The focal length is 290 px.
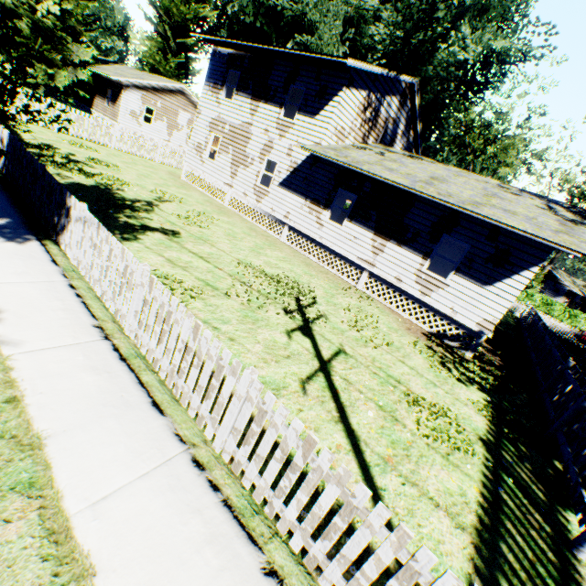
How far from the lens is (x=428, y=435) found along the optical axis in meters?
5.67

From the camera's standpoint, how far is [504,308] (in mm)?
10156

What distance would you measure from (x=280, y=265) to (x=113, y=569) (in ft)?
32.8

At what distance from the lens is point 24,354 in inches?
145

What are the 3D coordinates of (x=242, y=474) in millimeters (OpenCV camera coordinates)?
(-614, 2195, 3539)

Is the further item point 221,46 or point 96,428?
point 221,46

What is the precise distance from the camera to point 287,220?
15.3 metres

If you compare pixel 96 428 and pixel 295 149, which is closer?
pixel 96 428

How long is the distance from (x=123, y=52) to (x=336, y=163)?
101838 millimetres

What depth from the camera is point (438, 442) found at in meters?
5.63

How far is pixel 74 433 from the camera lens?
3107mm

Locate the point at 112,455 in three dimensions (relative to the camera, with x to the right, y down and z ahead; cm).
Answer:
(-189, 170, 306)

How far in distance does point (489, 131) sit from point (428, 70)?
62.2 ft

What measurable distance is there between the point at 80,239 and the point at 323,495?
6.08 m

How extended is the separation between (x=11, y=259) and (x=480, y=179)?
16944 millimetres

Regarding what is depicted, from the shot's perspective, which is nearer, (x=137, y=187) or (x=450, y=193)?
(x=450, y=193)

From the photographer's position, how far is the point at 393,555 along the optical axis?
237 cm

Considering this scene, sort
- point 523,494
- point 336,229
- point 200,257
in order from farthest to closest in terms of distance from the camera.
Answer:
point 336,229
point 200,257
point 523,494

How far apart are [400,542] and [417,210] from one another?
1138 cm

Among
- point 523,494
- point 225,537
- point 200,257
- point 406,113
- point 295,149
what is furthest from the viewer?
point 406,113

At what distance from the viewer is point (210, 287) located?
757 centimetres

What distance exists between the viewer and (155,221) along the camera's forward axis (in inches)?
412

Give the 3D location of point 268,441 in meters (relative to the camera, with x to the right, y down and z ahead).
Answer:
(-0.26, 1.57, 3.10)
